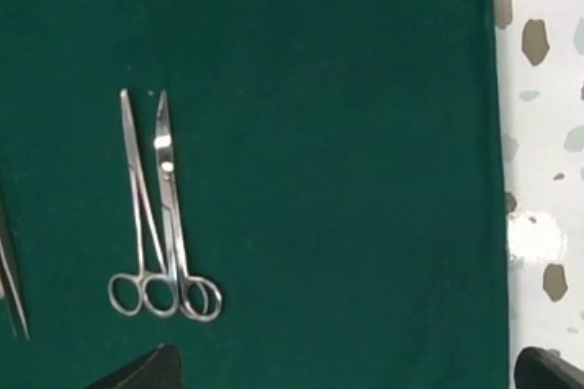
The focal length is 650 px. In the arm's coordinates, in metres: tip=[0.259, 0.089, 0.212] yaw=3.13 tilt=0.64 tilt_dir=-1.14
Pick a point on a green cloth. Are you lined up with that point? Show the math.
Green cloth: pixel (309, 18)
Where the gripper would land if lowered vertically: (468, 207)
Error right in the picture ≈ -0.083 m
Error up in the picture ≈ 0.092 m
Picture right, in the arm's axes = (cos(yaw), sin(yaw)) = (cos(3.13), sin(3.13)) = (-1.000, 0.012)
Picture up, in the arm's axes = (-sin(yaw), cos(yaw)) = (-0.012, -1.000)
Move = error right × picture right + error up × picture up = -0.083 × (-1.000, 0.012) + 0.092 × (-0.012, -1.000) = (0.082, -0.093) m
Goal = tip + move = (0.259, 0.089) + (0.082, -0.093) = (0.341, -0.004) m
Length of the move = √(0.082² + (-0.093)²) = 0.124 m
Lined up (within 0.02 m)? 0.124 ≥ 0.02, so no
